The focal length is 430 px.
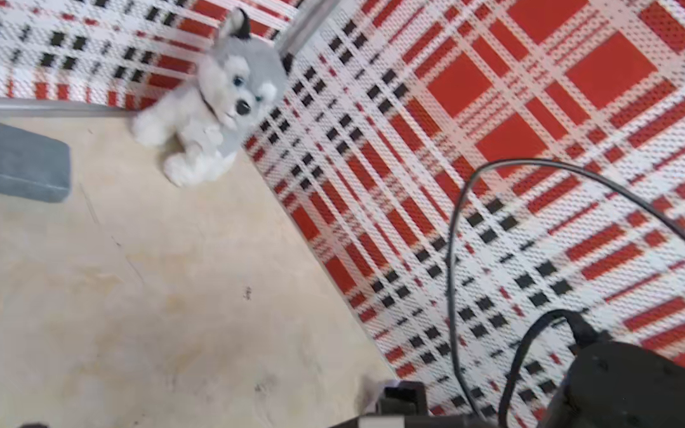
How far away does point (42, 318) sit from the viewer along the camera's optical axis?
0.35m

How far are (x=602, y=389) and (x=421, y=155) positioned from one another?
0.54 metres

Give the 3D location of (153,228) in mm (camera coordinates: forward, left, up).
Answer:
(510, 241, -18)

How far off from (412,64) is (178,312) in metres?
0.52

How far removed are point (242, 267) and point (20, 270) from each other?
294 mm

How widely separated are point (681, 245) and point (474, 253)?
0.24 m

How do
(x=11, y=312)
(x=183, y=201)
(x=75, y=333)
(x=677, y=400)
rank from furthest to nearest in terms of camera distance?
(x=183, y=201) → (x=75, y=333) → (x=11, y=312) → (x=677, y=400)

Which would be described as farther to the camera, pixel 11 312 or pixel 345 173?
pixel 345 173

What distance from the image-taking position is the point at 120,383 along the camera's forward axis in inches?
14.81

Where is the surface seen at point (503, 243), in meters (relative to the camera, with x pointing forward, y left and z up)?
(0.731, -0.237, -0.041)

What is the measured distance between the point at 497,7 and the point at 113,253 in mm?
624

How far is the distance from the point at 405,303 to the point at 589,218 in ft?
0.97

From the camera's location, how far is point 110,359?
1.248ft

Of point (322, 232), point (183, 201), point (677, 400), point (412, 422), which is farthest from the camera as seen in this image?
point (322, 232)

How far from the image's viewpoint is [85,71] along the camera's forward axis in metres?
0.54

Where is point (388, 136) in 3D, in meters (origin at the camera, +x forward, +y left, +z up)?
(0.769, -0.071, 0.126)

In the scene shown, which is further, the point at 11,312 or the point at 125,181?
the point at 125,181

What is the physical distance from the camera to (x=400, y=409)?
0.27 m

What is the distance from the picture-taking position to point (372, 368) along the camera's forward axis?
708 millimetres

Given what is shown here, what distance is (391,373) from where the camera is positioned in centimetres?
73.9

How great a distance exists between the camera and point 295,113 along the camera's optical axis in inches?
32.57

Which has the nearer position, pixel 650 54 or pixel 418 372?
pixel 650 54

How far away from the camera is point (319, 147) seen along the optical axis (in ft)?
2.69
